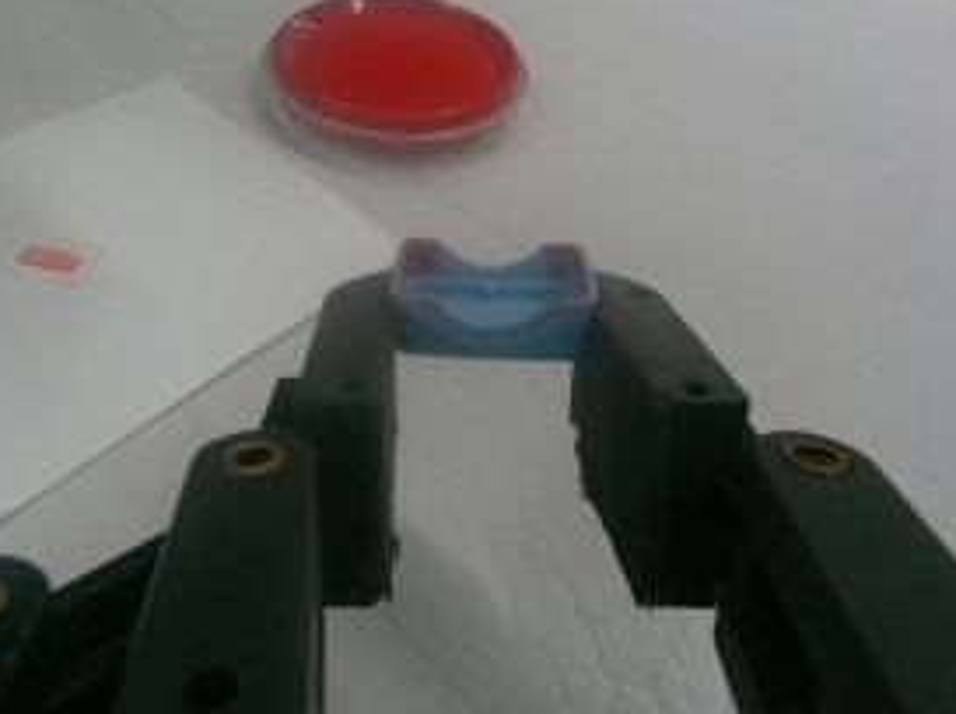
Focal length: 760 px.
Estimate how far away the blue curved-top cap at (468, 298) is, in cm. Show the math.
Actual span ≈ 2.2 cm
Opposite edges: (393, 295), (592, 305)
Span in the image = √((592 - 393)² + (305 - 295)²) = 199 px
Distance from the camera = focal length · actual span / span in the image = 760 · 2.2 / 199 = 8.4 cm
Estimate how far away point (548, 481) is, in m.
0.150
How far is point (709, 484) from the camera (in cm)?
6.8
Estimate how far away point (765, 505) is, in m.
0.061
